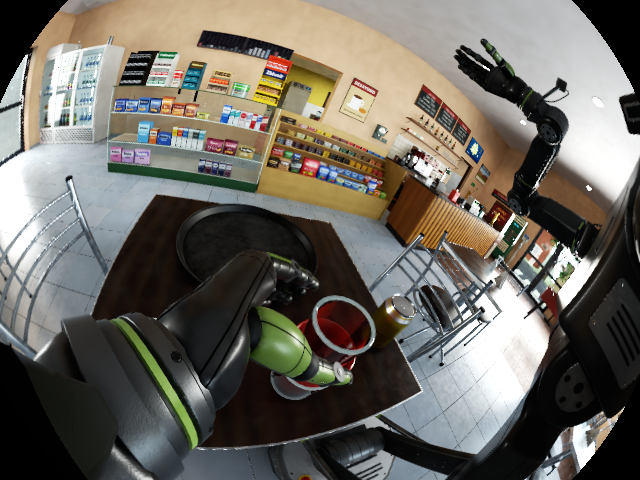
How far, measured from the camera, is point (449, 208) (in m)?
2.597

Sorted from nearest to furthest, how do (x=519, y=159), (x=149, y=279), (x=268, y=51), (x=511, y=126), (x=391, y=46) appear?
(x=149, y=279) → (x=268, y=51) → (x=391, y=46) → (x=511, y=126) → (x=519, y=159)

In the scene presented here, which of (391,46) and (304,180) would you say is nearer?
(304,180)

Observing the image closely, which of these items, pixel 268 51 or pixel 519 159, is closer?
pixel 268 51

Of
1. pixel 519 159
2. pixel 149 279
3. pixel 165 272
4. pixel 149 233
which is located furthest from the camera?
pixel 519 159

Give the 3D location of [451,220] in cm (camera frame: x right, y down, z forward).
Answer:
(202.4, -30.0, 278.4)

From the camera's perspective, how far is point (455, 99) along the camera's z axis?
375.9cm

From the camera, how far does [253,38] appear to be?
2181 mm

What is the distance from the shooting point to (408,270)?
7.689 feet

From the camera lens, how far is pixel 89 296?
0.657 m

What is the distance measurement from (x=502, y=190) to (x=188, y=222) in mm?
8873

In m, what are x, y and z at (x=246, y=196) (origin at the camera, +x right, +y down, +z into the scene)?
(-0.851, -0.504, 2.293)

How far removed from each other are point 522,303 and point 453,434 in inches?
196.52

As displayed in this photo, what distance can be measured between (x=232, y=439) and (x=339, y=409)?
6.78 inches

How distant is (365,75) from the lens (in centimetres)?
314.7

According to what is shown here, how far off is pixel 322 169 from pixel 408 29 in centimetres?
310.9

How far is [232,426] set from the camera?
18.5 centimetres

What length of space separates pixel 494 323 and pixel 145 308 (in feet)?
11.620

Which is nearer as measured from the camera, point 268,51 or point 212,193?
point 212,193

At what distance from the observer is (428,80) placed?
3.367 m

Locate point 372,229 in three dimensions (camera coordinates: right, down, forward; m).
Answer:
(0.741, -0.148, 2.895)

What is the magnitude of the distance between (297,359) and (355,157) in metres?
3.152

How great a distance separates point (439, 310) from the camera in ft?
3.570
